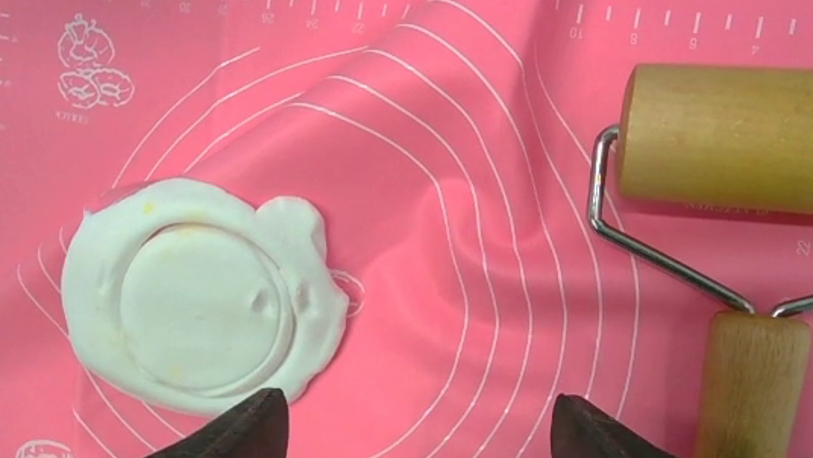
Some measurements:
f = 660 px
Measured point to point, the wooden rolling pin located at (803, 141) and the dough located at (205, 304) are 192 millimeters apart.
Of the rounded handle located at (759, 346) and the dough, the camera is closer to the rounded handle.
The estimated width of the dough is 104 millimeters.
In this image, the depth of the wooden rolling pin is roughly 174 millimeters.
